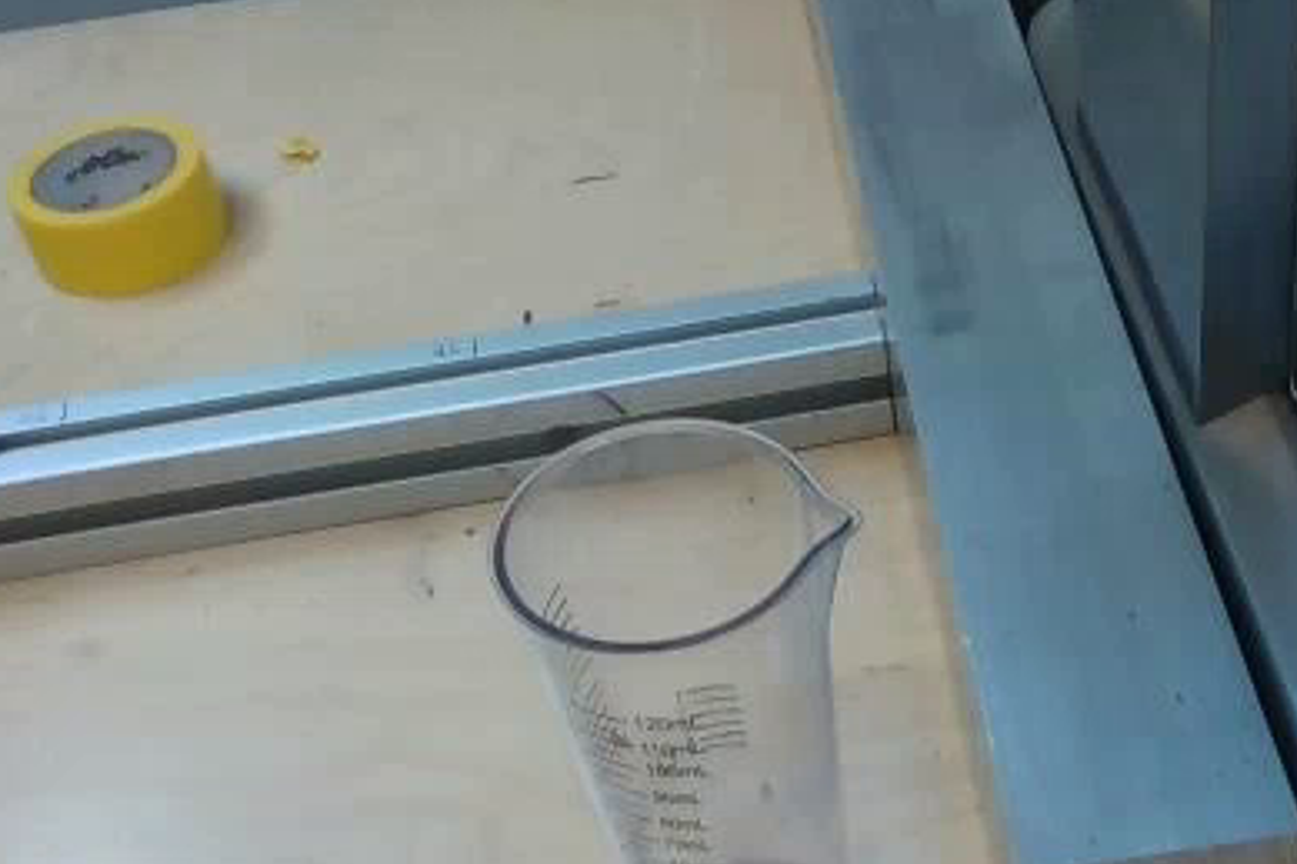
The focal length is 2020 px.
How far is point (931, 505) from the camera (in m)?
0.41
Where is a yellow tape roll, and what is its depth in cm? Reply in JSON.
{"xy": [121, 208], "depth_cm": 56.0}
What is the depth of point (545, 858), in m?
0.42
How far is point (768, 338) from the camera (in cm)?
48.7
